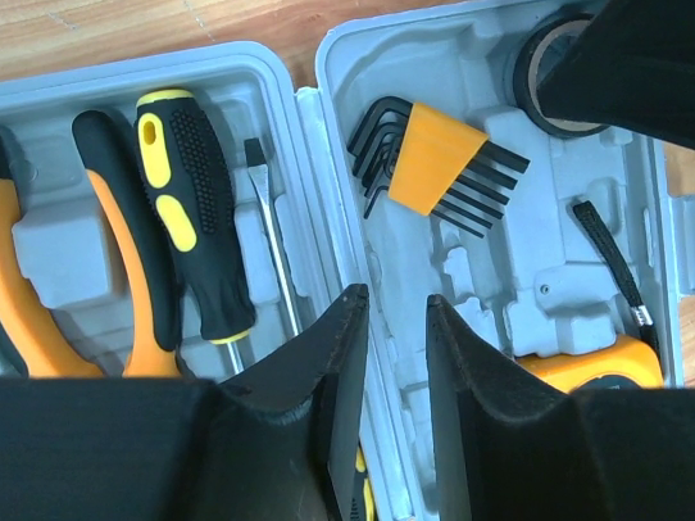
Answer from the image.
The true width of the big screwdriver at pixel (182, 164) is 2 centimeters.
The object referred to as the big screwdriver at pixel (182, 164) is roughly 8 centimeters long.
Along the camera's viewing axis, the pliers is 16 centimeters out.
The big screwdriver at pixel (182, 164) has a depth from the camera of 15 centimeters.
